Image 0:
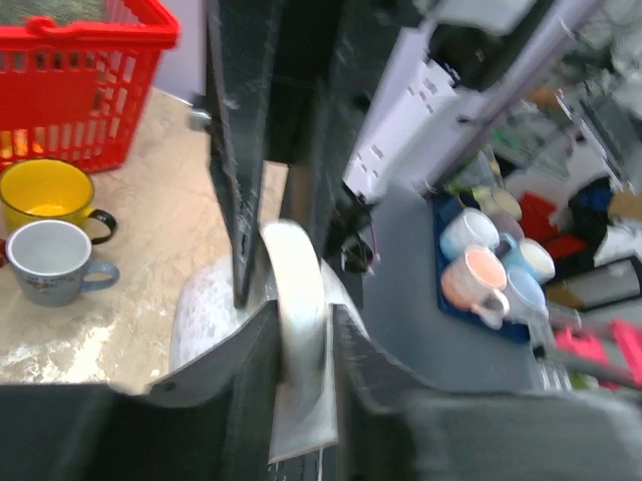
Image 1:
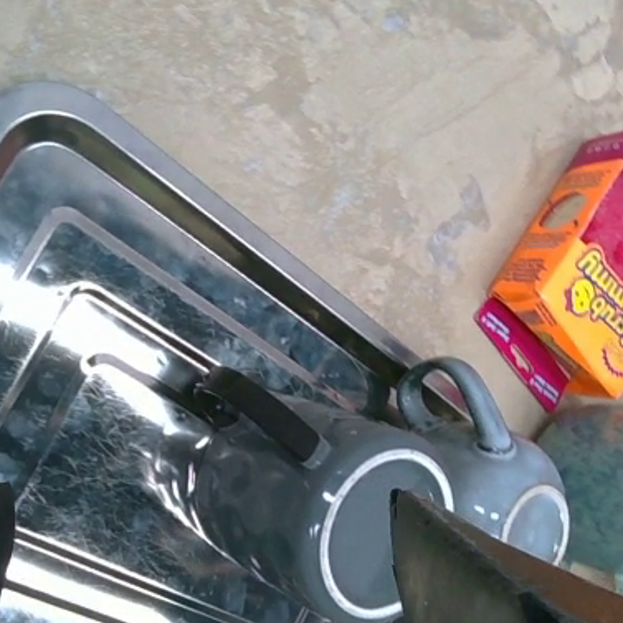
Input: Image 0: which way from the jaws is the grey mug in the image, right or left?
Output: left
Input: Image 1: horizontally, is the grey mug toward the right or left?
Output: right
